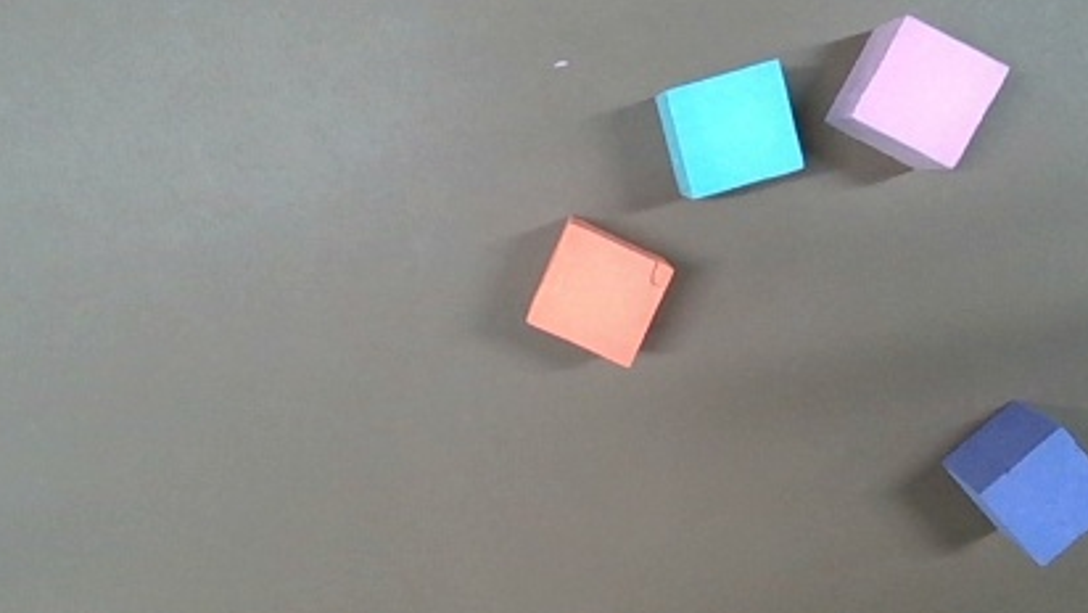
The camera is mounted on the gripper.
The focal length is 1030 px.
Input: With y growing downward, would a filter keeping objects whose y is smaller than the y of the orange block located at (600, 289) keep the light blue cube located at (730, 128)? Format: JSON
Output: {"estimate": "yes"}
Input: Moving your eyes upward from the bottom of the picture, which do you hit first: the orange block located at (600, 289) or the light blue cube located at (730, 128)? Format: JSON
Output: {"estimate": "the orange block"}
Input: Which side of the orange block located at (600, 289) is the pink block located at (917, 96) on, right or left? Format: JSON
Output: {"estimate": "right"}
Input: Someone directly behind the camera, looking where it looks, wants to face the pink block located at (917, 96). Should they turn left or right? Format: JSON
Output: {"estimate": "right"}
